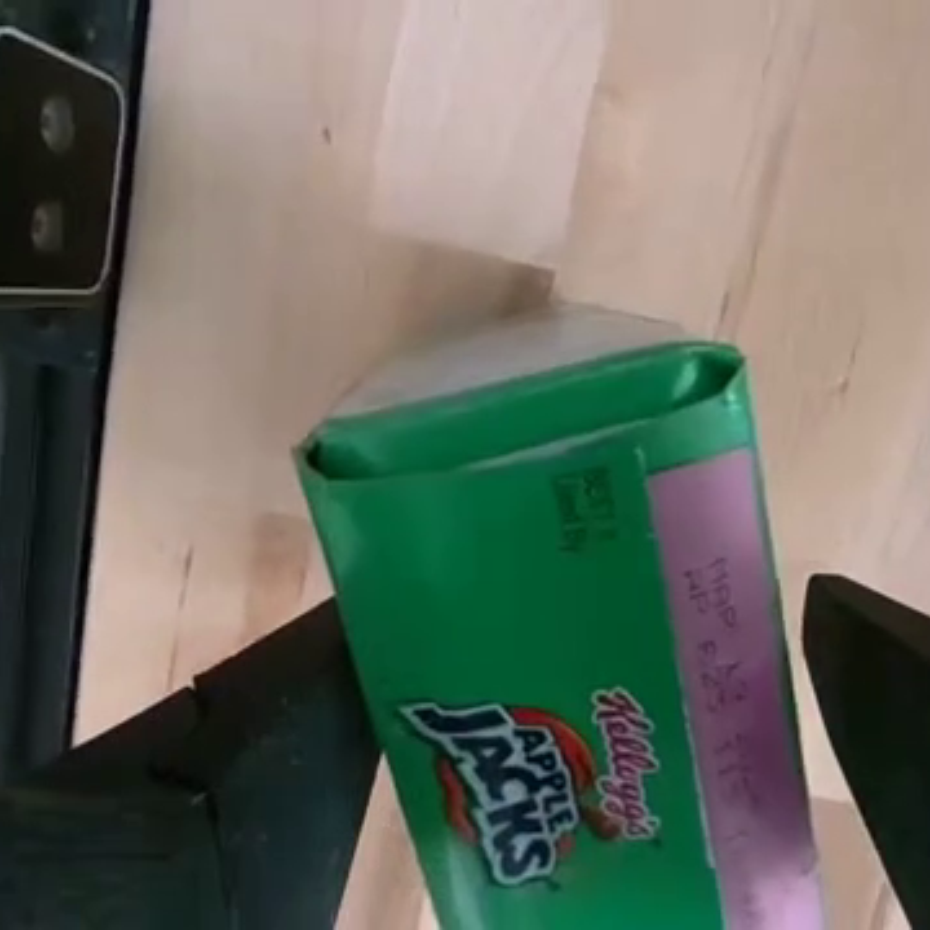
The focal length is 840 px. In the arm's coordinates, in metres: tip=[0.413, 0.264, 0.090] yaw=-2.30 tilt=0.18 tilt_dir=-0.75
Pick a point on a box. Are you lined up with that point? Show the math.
Box: pixel (541, 644)
Spot straight below the gripper: (611, 610)
Offset right in the picture ≈ -0.009 m
Offset up in the picture ≈ 0.009 m, after correcting for the viewing angle (in raw pixels, the point is below the landing spot)
Picture right, in the arm's axes = (cos(yaw), sin(yaw)) = (cos(-2.30), sin(-2.30)) = (-0.666, -0.746)
Picture up, in the arm's axes = (-sin(yaw), cos(yaw)) = (0.746, -0.666)
Move = offset right × picture right + offset up × picture up = -0.009 × (-0.666, -0.746) + 0.009 × (0.746, -0.666) = (0.013, 0.001) m
Target = tip + move = (0.413, 0.264) + (0.013, 0.001) = (0.426, 0.265) m
Length of the move = √(0.013² + 0.001²) = 0.013 m
Lined up (within 0.02 m)? 0.013 < 0.02, so yes
